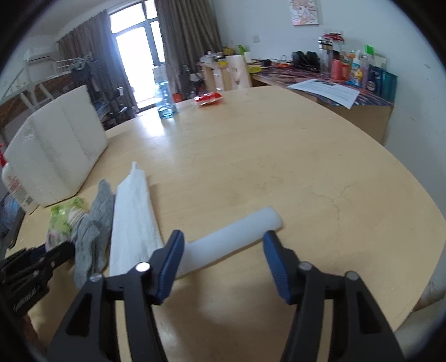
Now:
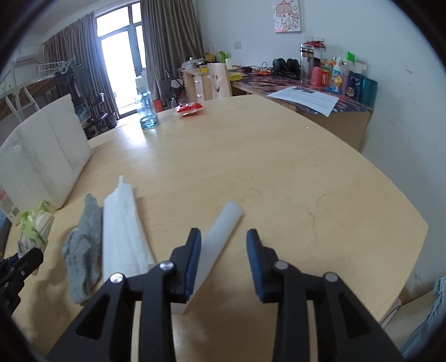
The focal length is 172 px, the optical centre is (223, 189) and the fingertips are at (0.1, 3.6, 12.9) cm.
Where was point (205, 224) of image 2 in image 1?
[223, 211]
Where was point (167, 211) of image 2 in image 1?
[182, 198]
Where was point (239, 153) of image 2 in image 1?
[260, 141]
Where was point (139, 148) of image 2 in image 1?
[156, 137]
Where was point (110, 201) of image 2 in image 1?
[123, 187]
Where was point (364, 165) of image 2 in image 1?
[387, 159]
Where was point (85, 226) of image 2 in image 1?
[96, 212]
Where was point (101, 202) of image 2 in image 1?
[114, 189]
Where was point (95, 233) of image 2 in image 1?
[106, 220]
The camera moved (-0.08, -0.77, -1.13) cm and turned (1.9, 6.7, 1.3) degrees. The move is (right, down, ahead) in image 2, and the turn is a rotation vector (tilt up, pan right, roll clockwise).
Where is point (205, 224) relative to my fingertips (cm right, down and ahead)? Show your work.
Match in image 1: (223, 211)
Lens distortion: small
Corrected for the turn = (223, 211) rotated by (-1.9, -6.7, -1.3) degrees = (203, 217)
Disparity in y = 217 - 224 = -7 px, too small to triangulate
Depth: about 16.3 cm
Right of the camera = (x - centre x) * depth / focal length = (205 - 223) * 16.3 / 172 = -1.7 cm
Down from the camera = (y - centre y) * depth / focal length = (224 - 189) * 16.3 / 172 = 3.3 cm
From the fingertips = (right, down, depth) - fingertips = (-1.7, 3.3, 16.3) - (0.1, 3.6, 12.9) = (-1.8, -0.3, 3.4) cm
Between the fingers? no
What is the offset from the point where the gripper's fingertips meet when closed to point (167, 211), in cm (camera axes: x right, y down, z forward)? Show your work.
Match in image 1: (182, 198)
Lens distortion: small
Corrected for the turn = (182, 198) rotated by (-1.9, -6.7, -1.3) degrees = (160, 205)
Disparity in x = 160 - 167 = -7 px, too small to triangulate
Depth: about 17.7 cm
Right of the camera: about -6.0 cm
Down from the camera: about 2.3 cm
From the fingertips = (right, down, depth) - fingertips = (-6.0, 2.3, 17.7) - (0.1, 3.6, 12.9) = (-6.1, -1.3, 4.8) cm
Between the fingers? no
